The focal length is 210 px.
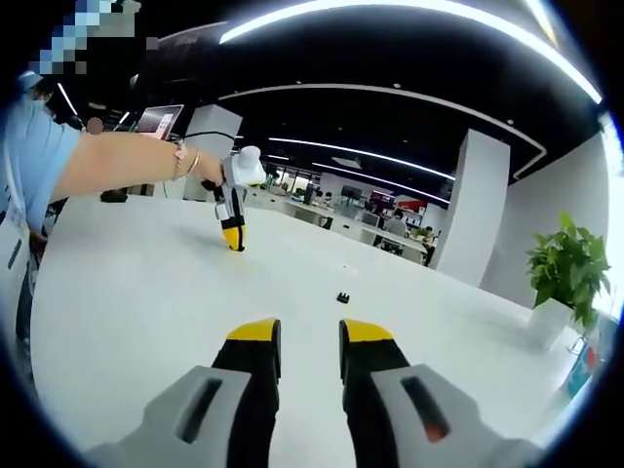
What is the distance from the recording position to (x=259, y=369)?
0.207 ft

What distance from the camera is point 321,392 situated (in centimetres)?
13.5

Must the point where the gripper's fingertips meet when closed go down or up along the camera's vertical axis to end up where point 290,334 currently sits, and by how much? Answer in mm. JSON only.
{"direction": "down", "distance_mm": 58}

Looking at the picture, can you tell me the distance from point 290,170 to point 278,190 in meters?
0.817

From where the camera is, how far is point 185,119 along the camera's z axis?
3931 mm

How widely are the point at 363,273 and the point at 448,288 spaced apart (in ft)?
1.281

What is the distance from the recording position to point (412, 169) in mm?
3949

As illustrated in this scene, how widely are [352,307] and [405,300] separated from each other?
166 millimetres

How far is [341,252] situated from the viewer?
70.4 centimetres

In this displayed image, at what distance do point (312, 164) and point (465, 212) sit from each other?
11.029 ft

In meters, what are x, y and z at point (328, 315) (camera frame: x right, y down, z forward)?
(0.023, 0.117, 0.273)

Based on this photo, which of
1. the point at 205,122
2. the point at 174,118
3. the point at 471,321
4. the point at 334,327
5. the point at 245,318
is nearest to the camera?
the point at 245,318

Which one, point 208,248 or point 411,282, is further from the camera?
point 411,282

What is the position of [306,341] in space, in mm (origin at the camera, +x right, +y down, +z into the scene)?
(-6, 120, 204)

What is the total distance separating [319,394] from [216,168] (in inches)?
15.52

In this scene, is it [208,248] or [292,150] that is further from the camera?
[292,150]

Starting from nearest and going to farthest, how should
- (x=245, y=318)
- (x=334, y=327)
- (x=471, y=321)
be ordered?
(x=245, y=318)
(x=334, y=327)
(x=471, y=321)

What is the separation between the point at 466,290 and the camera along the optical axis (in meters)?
0.656

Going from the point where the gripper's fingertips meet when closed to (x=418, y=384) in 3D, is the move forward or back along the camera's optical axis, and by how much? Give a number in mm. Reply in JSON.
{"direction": "back", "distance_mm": 76}

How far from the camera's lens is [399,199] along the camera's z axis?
13.821 feet

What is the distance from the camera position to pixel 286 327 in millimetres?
220

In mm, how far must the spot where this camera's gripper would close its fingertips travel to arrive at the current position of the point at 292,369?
80

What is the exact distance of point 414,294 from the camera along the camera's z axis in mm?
453

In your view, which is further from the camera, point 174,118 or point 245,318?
point 174,118

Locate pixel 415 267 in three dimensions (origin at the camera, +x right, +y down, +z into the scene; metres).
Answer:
(0.461, 0.155, 0.821)

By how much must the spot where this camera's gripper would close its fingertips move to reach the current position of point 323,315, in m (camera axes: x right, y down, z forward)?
(0.005, 0.060, 0.141)

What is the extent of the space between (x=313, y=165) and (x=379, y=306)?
4.436 m
